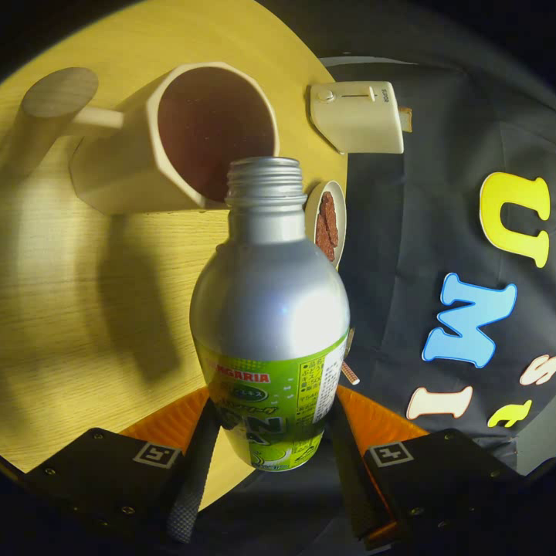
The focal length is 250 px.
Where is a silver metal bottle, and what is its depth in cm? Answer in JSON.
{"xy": [269, 308], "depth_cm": 7.6}
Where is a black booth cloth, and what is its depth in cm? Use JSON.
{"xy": [426, 255], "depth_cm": 65.9}
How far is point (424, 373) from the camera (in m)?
0.712
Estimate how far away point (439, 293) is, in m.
0.661
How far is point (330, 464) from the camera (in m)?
0.655
